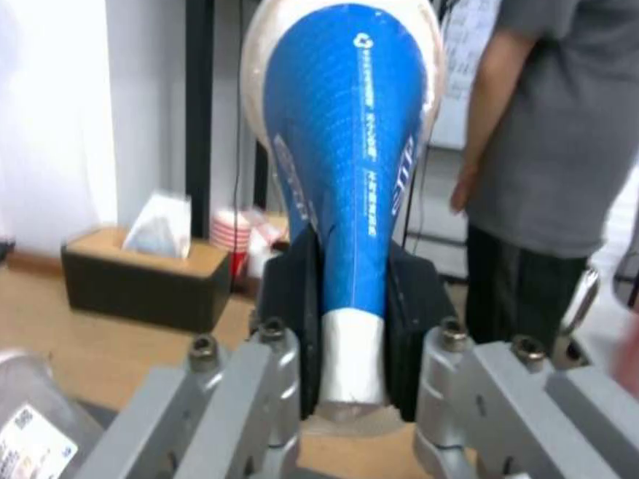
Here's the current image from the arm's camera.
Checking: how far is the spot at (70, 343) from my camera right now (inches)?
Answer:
About 19.0 inches.
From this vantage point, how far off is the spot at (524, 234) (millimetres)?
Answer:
About 778 millimetres.
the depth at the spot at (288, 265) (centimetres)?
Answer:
About 10.9 centimetres.
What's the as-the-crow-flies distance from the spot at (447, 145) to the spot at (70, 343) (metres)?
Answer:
About 2.108 metres.
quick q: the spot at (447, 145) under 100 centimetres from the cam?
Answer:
No.
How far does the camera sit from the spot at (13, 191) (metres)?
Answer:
About 0.582 metres.
